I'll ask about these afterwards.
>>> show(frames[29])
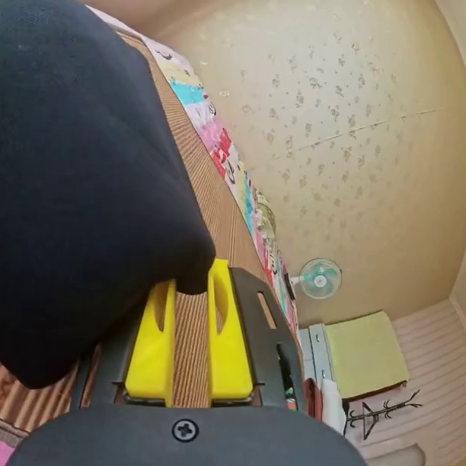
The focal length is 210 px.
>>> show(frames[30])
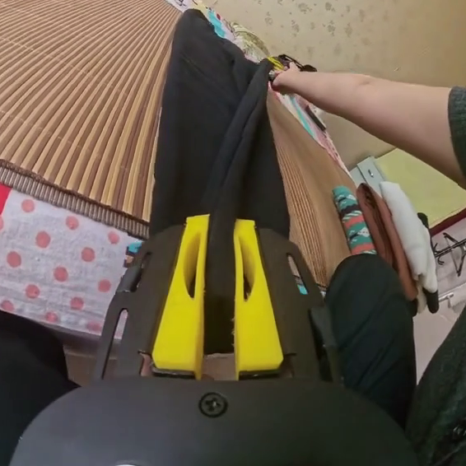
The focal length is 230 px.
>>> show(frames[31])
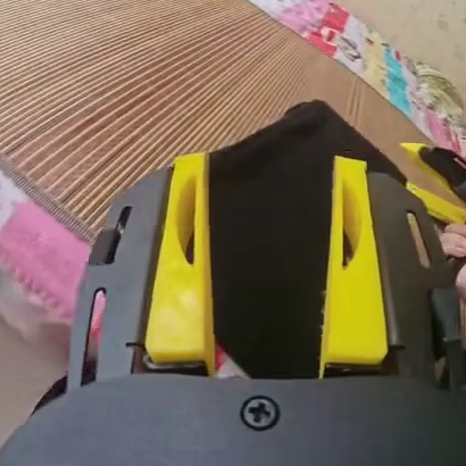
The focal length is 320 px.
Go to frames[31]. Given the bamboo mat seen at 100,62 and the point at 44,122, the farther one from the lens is the bamboo mat seen at 100,62.
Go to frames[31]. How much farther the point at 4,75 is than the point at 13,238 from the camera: 0.05 meters.
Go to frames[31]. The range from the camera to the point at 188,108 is 0.45 meters.
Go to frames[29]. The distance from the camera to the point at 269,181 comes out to 1.68 meters.
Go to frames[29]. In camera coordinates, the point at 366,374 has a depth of 1.88 meters.
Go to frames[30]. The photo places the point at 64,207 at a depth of 0.13 meters.
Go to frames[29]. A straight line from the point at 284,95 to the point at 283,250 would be 1.30 meters long.
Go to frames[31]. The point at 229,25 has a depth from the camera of 0.65 meters.
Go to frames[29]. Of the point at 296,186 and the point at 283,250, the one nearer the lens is the point at 296,186.
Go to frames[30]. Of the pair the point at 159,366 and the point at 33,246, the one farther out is the point at 33,246.
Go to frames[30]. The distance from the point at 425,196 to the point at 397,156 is 0.55 meters.
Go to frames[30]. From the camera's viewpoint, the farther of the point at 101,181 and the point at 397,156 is the point at 397,156.
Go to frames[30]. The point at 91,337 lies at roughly 0.14 meters from the camera.
